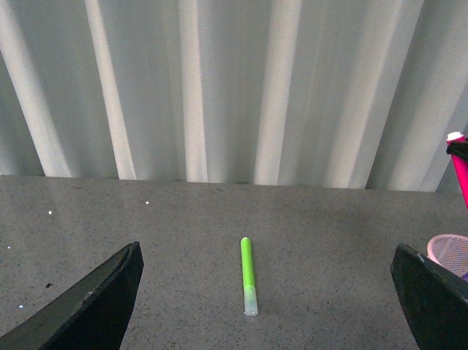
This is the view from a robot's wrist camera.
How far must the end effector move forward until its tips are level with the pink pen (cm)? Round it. 18
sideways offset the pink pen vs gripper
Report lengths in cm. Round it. 21 to the right
